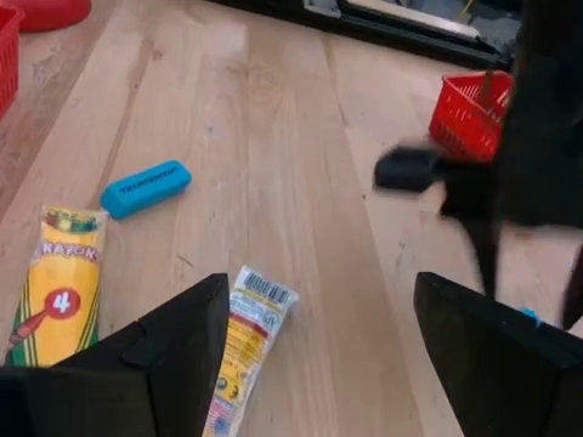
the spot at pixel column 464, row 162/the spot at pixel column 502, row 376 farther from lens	the spot at pixel column 464, row 162
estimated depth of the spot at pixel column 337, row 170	0.331 meters
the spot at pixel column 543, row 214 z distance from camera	0.153 meters
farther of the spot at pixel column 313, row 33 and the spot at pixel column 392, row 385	the spot at pixel column 313, row 33
